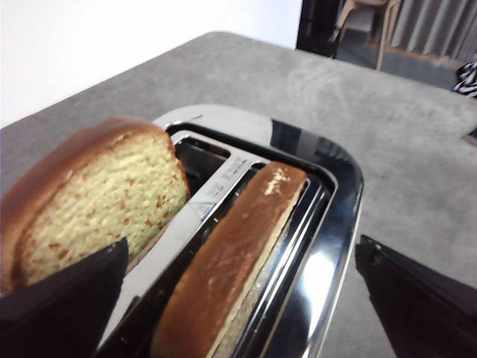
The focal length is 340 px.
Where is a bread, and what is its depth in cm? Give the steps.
Position in the image: (211, 291)
Edges: (199, 249), (254, 279)
Span in pixels = √((254 - 199)² + (279 - 249)²) = 63 px
Real span ≈ 2.1 cm
Distance from the camera = focal length × real span / span in pixels = 340 × 2.1 / 63 = 11.3 cm
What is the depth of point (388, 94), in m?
0.699
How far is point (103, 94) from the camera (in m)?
0.635
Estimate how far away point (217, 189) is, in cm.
19.7
